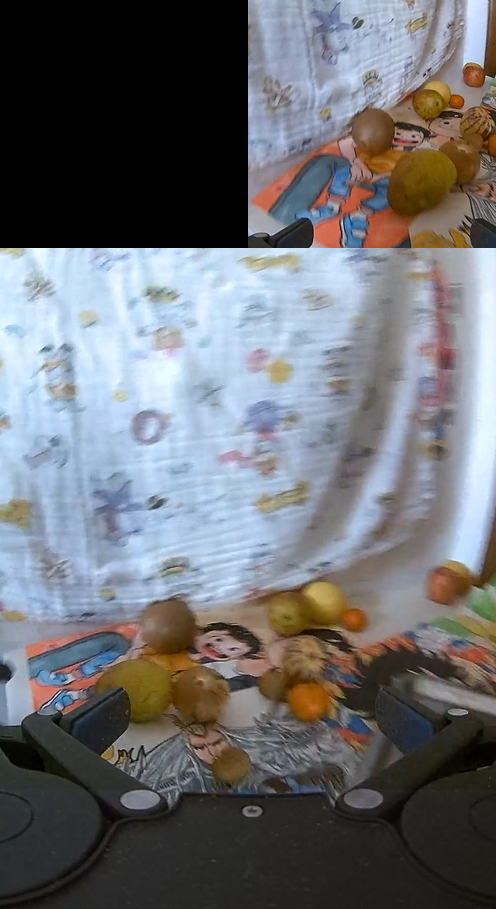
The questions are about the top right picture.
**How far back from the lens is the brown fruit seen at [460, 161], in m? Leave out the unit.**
0.246

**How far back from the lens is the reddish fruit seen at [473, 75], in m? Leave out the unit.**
0.622

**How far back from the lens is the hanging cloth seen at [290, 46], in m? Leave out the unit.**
0.189

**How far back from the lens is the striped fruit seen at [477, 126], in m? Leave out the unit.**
0.323

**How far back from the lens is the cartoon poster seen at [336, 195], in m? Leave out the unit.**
0.236

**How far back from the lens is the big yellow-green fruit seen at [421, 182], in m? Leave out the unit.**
0.203

